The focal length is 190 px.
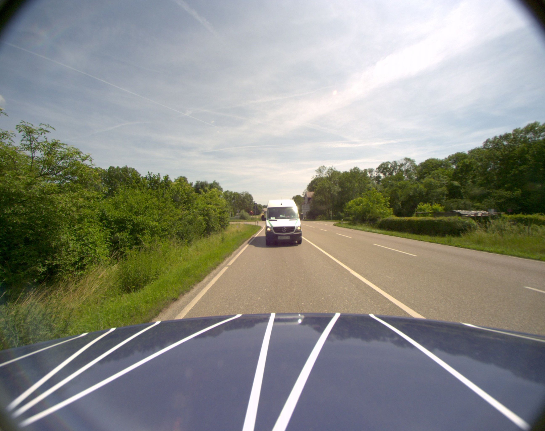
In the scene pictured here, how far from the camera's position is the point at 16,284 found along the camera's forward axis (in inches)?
148

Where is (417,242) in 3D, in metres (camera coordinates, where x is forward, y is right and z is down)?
(11.90, 8.92, 1.52)

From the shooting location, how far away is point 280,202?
1211cm

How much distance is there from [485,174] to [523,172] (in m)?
7.47

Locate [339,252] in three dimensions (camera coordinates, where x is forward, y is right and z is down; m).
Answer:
(8.44, 2.90, 1.54)

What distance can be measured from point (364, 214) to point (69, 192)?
28001mm

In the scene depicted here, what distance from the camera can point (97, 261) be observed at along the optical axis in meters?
5.40

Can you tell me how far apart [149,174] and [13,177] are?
6.69m

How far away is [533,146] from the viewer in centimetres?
3532

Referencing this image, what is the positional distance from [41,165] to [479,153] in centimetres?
6853

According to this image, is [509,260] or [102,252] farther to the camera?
[509,260]

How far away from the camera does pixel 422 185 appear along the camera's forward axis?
51434mm

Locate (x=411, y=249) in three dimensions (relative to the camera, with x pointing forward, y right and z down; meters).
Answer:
(8.97, 6.46, 1.50)

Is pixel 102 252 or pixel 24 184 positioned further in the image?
pixel 102 252

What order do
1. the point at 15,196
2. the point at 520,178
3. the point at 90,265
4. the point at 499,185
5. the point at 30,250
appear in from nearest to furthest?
1. the point at 15,196
2. the point at 30,250
3. the point at 90,265
4. the point at 520,178
5. the point at 499,185

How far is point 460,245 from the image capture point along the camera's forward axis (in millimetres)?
9901

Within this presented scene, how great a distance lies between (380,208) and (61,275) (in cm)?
3037

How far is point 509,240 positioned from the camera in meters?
9.36

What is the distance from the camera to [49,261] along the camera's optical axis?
4.43 metres

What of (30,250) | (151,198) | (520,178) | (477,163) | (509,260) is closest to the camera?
(30,250)

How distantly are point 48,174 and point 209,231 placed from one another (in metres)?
11.6

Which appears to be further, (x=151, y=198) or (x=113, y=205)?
(x=151, y=198)

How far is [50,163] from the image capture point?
418cm
